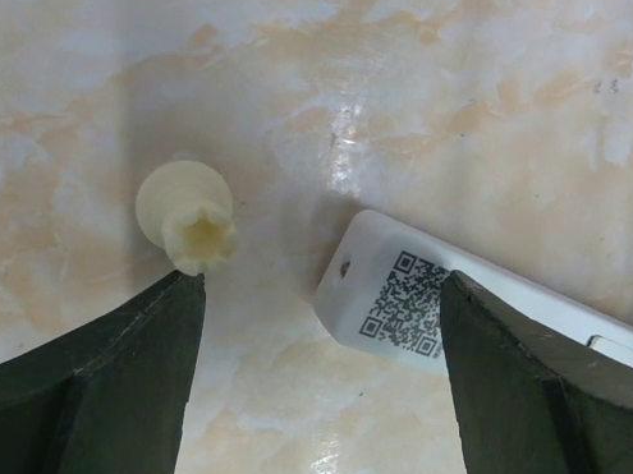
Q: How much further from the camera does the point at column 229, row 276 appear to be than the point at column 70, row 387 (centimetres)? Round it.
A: 8 cm
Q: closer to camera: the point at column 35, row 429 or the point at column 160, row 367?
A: The point at column 35, row 429
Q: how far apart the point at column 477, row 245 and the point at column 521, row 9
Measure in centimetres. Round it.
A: 7 cm
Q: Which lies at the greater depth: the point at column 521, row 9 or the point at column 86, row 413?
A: The point at column 521, row 9
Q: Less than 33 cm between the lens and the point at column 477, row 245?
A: Yes
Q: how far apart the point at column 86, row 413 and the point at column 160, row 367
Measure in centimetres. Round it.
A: 3 cm
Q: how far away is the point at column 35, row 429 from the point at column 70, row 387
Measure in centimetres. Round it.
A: 1 cm
